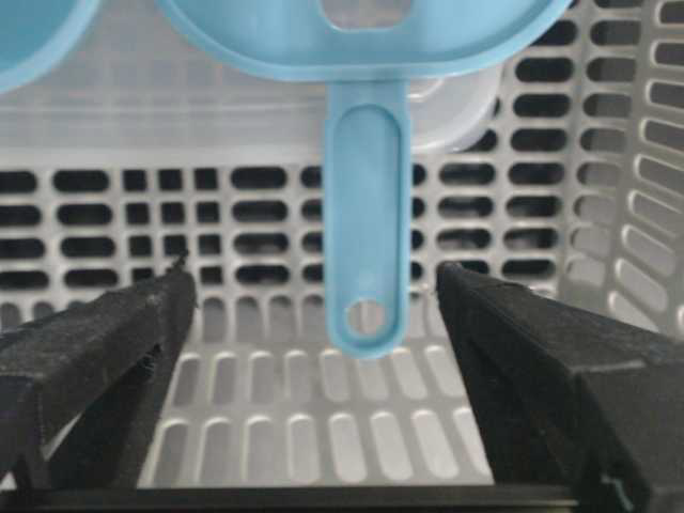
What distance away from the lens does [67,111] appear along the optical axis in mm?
200

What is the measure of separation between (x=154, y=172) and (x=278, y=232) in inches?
2.24

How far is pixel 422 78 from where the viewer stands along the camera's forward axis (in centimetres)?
18.8

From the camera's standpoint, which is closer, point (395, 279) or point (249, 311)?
point (395, 279)

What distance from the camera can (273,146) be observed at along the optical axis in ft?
0.67

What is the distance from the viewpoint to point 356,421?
0.25 m

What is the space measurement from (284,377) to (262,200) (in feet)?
0.25

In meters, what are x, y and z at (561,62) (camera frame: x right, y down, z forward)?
(0.093, -0.076, 0.273)

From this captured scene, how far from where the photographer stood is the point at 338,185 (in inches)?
7.89

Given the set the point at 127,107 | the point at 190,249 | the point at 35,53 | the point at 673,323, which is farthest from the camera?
the point at 190,249

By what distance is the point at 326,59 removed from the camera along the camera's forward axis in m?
0.19

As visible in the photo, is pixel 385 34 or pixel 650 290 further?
pixel 650 290

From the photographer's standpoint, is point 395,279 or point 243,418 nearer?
point 395,279

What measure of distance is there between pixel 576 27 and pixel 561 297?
4.48 inches

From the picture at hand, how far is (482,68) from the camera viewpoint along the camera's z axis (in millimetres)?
184

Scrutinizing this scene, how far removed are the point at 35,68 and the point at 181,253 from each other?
5.18 inches

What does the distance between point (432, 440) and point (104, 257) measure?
15.6cm

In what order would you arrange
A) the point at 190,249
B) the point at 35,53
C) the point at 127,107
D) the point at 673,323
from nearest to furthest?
the point at 35,53 < the point at 127,107 < the point at 673,323 < the point at 190,249

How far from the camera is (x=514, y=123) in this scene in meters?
0.28

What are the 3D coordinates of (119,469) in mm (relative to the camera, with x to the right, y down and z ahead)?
(-38, 40, 124)

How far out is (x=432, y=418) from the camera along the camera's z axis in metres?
0.25

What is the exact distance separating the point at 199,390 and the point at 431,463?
0.09 meters

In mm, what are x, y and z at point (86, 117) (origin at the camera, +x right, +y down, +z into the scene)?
(-72, -40, 201)
